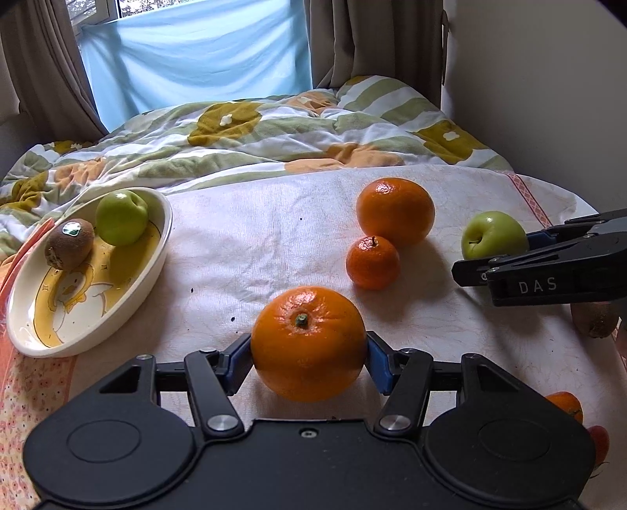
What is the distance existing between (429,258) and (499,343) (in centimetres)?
8.6

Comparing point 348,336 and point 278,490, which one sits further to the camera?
point 348,336

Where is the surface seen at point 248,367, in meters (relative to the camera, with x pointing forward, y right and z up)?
(0.126, -0.028, -0.043)

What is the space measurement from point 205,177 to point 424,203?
595mm

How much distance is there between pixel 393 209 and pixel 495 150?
1021mm

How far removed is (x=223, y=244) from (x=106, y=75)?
1574 millimetres

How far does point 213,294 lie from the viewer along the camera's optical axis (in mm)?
204

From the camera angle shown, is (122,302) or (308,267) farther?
(308,267)

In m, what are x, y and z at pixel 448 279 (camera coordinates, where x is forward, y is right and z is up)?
(0.202, 0.104, -0.005)

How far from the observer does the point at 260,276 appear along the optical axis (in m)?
0.213

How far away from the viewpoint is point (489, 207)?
0.259 meters

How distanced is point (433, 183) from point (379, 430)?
28.8 cm

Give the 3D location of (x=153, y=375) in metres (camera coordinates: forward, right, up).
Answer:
(0.081, -0.050, -0.033)

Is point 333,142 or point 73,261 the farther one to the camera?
point 333,142

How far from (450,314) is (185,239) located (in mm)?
226

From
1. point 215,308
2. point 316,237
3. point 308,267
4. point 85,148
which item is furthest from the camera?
point 85,148

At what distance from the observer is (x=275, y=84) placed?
1214mm

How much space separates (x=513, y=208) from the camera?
259 millimetres

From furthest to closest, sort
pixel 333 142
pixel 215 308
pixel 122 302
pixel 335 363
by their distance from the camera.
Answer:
pixel 333 142, pixel 215 308, pixel 122 302, pixel 335 363

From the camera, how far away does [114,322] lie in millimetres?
163

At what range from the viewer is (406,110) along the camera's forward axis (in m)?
0.840

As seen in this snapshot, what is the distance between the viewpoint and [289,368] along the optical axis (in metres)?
0.116

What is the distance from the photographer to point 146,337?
18.1 centimetres
